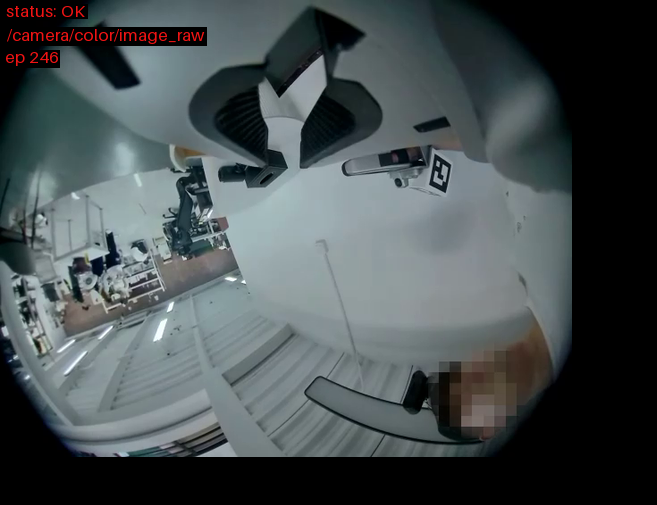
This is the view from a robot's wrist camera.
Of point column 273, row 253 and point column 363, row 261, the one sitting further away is point column 273, row 253.
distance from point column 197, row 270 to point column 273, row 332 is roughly 14.7 feet
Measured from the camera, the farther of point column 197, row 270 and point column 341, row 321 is point column 197, row 270.
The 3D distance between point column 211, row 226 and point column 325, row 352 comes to 14.0 feet.
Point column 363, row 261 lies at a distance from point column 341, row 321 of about 2.2 feet.
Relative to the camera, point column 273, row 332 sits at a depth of 5.2 feet.
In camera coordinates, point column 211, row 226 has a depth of 13.2 feet.
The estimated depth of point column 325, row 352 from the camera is 3.8 feet.
